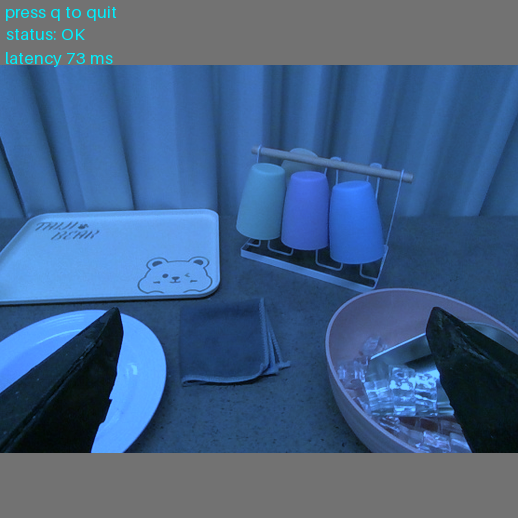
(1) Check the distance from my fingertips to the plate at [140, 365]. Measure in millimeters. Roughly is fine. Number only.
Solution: 366
